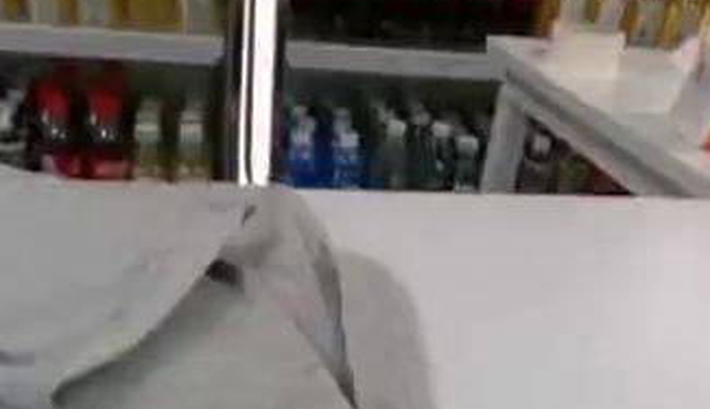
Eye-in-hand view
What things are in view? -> A crumpled grey-white cloth on a white surface, shelves of bottles behind it, and a bright vertical light strip.
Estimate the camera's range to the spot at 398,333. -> 32.8 cm
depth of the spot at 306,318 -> 33.1 cm
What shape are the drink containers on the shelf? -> Upright and roughly cylindrical
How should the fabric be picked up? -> Pinch a raised fold gently and lift it slowly.
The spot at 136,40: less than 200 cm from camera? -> yes
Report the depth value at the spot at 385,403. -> 27.9 cm
